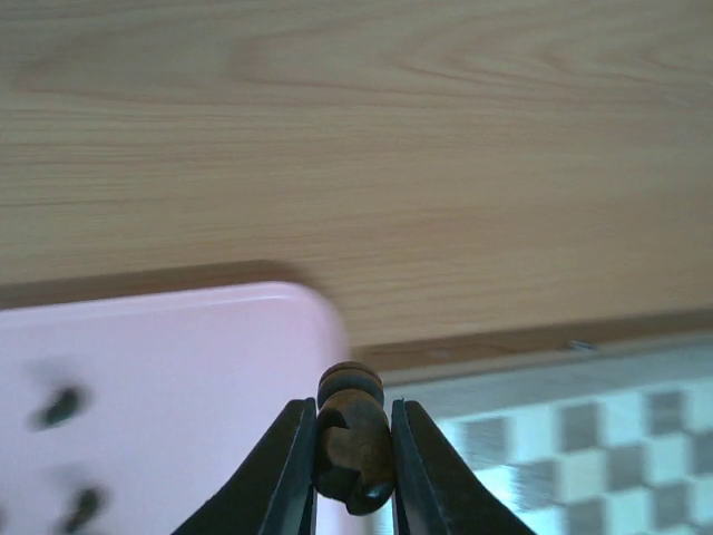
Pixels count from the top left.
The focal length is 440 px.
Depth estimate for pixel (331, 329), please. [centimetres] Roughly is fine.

25 centimetres.

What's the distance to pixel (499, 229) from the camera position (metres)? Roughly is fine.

0.27 metres.

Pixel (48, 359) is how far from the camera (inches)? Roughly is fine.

9 inches.

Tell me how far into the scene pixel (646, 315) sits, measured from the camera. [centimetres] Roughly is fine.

29 centimetres.

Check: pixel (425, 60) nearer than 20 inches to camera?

Yep.

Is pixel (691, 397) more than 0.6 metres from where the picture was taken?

Nope.

